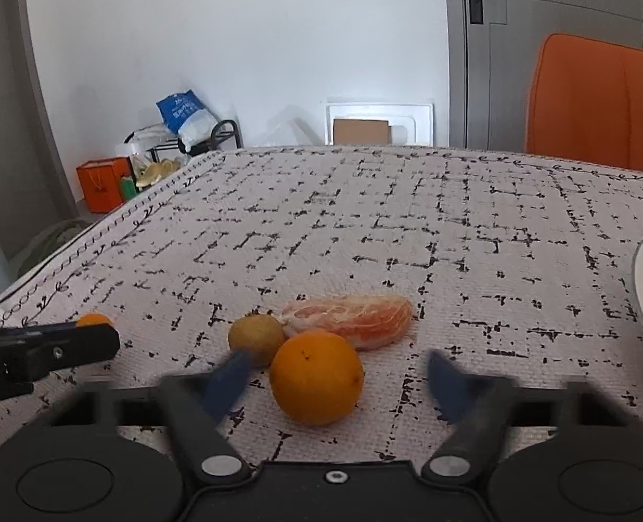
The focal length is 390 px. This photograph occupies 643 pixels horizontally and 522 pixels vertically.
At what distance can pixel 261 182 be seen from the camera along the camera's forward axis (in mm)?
379

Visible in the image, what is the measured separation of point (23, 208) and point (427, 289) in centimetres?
268.8

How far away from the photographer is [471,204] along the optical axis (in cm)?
29.1

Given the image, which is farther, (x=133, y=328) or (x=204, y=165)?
(x=204, y=165)

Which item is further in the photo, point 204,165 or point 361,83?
point 361,83

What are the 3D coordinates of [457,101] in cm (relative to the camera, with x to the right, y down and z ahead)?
(54.5, -65.1, 141.5)

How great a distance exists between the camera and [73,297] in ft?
0.806

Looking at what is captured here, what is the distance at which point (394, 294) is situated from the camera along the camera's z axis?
0.696 feet

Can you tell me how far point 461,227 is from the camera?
263mm

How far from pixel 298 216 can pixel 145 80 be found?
2.000 metres

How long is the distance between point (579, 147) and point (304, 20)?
1343mm

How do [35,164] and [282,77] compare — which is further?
[35,164]

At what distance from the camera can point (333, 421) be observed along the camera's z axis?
0.483 feet

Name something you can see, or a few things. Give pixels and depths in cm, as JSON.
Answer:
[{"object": "brown kiwi", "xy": [257, 339], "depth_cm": 17.3}, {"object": "orange chair", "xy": [628, 111], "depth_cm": 49.7}, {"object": "large orange", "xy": [317, 377], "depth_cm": 14.0}]

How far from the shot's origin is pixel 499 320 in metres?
0.186

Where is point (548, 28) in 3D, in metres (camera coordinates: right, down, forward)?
(0.864, -0.902, 1.112)

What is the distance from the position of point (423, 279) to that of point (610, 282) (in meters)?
0.124

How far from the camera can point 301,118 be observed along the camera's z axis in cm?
169.1
